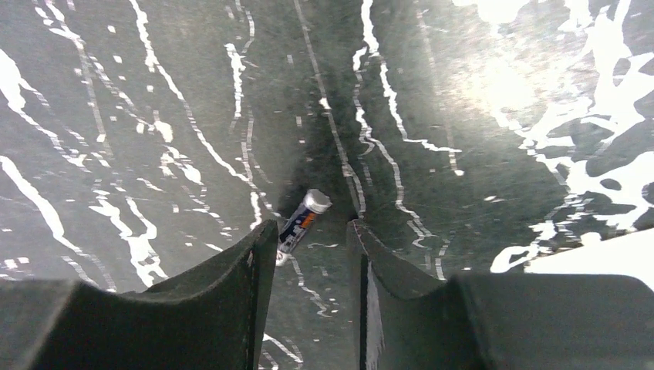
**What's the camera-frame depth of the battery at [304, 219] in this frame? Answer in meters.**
0.151 m

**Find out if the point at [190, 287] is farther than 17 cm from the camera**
no

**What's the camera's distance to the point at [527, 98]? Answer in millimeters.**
114 mm

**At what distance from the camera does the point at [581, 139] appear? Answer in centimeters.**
11.9 cm

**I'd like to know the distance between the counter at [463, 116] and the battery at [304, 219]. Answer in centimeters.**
7.8 cm

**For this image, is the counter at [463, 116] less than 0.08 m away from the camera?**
no

